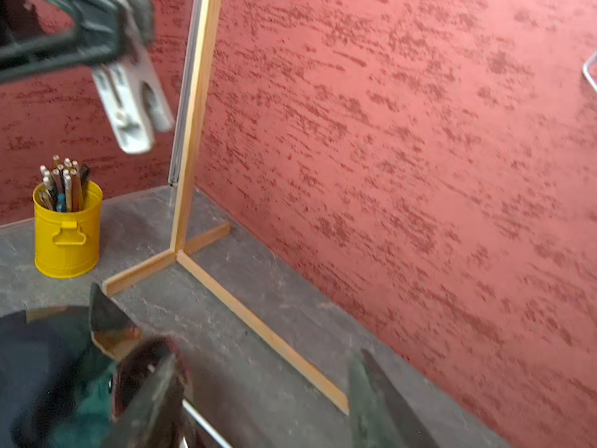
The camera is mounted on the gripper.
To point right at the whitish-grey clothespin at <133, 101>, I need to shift 2 inches left and 2 inches up.
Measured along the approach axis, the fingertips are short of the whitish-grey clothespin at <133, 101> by 2 inches.
